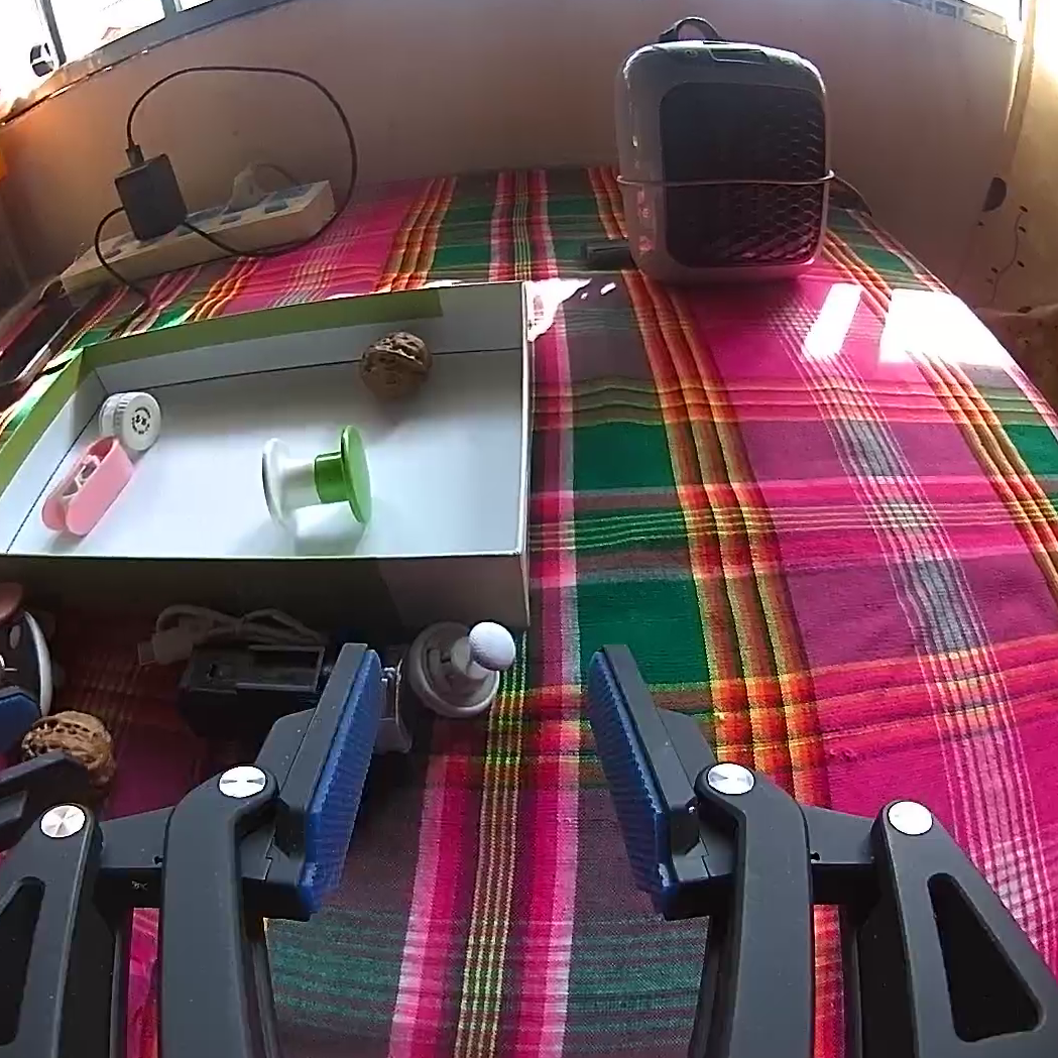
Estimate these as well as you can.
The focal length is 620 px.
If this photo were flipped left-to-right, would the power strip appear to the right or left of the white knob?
right
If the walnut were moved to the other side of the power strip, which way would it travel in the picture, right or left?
left
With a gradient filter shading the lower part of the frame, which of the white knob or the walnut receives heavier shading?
the white knob
